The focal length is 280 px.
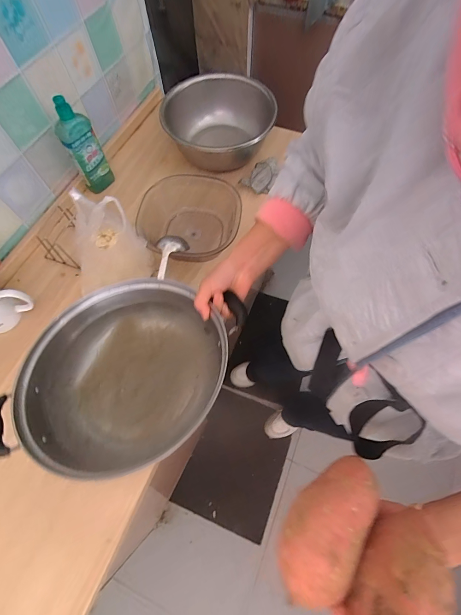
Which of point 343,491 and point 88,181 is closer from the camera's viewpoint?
point 343,491

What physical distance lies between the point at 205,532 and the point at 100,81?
1.391 m

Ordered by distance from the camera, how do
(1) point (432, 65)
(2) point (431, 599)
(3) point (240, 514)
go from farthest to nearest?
(3) point (240, 514), (2) point (431, 599), (1) point (432, 65)

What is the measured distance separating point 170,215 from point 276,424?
867 millimetres

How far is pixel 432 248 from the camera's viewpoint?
16.6 cm

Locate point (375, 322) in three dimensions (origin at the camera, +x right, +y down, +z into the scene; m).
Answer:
(0.109, 0.011, 0.215)

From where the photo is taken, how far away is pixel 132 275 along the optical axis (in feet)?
1.989

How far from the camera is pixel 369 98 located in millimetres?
199

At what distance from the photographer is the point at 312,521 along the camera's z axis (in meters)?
0.257

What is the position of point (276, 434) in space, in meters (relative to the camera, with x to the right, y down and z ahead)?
(0.177, 0.491, 1.095)

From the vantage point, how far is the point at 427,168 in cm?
17.3

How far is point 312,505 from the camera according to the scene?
0.878 ft

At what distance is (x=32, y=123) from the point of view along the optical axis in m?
0.555

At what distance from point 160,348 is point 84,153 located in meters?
0.487

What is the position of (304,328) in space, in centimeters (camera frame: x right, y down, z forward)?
(11.5, 3.2, 44.1)

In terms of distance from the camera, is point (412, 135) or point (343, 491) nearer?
point (412, 135)

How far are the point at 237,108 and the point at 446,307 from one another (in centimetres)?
84.0

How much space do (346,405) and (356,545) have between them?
18.4 centimetres

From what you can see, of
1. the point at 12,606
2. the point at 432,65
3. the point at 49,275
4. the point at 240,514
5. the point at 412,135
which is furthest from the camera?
the point at 240,514

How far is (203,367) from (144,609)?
1293 millimetres

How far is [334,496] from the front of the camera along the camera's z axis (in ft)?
0.875

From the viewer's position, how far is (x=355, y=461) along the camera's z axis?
28.7 cm

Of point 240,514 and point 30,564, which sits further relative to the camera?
point 240,514
